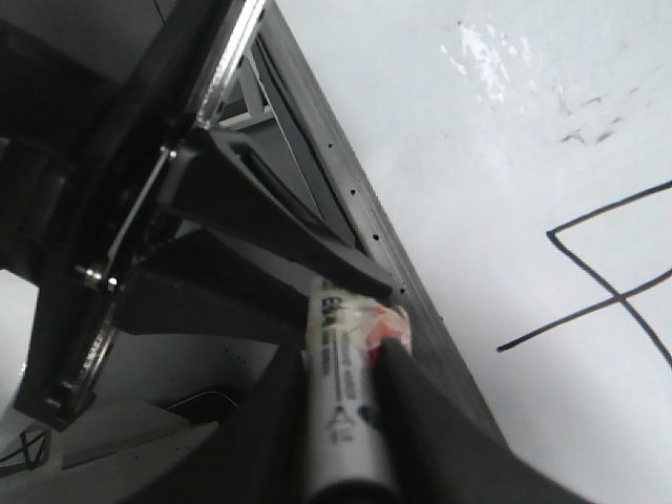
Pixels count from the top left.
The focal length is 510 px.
What is the distance between the camera and the whiteboard @ [507, 125]? Round it. Don't use digits. Twenty-three centimetres.
What lateral offset do the fingertips have to make up to be aligned with the whiteboard @ [507, 125]? Round it. Don't use digits. Right: eight centimetres.
Give the vertical distance between the gripper's pointing direction and the whiteboard @ [507, 125] in the hand-mounted camera view. Round it. Don't use digits. Up: four centimetres.
